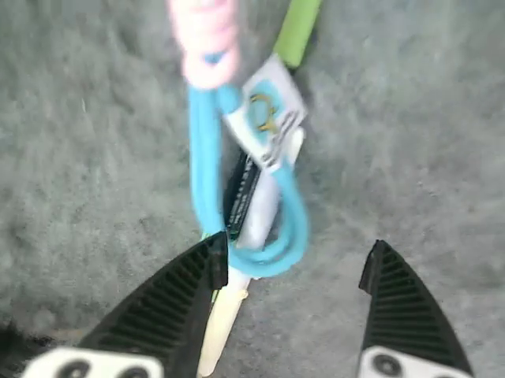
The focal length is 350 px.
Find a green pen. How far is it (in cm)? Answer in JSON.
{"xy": [300, 24], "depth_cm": 12.3}
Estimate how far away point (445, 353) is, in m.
0.079
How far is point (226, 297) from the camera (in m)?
0.164
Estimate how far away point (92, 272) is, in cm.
17.0
